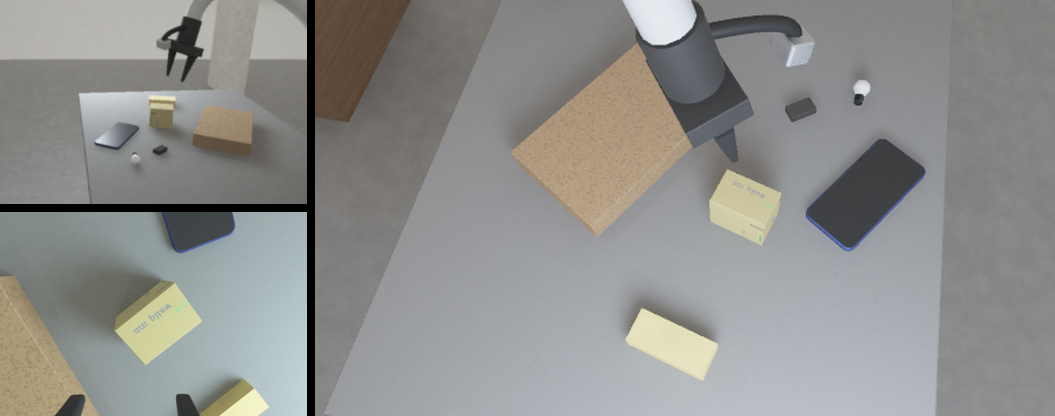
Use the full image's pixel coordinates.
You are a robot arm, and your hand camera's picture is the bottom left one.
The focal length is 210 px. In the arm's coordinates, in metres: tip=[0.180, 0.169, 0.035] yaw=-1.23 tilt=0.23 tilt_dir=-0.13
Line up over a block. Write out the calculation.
Block: pixel (233, 412)
Spot straight below the gripper: (128, 341)
Gap right in the picture ≈ 0.135 m
Gap up in the picture ≈ -0.116 m
Picture right, in the arm's axes = (cos(yaw), sin(yaw)) = (cos(-1.23), sin(-1.23)) = (0.334, -0.942)
Picture up, in the arm's axes = (-sin(yaw), cos(yaw)) = (0.942, 0.334)
Move = gap right * picture right + gap up * picture up = 0.135 * (0.334, -0.942) + (-0.116) * (0.942, 0.334) = (-0.064, -0.166) m
New position = tip + move = (0.180, 0.169) + (-0.064, -0.166) = (0.116, 0.003) m
Distance to move = sqrt((-0.064)^2 + (-0.166)^2) = 0.178 m
Lined up already (within 0.02 m)? 0.178 >= 0.02, so no
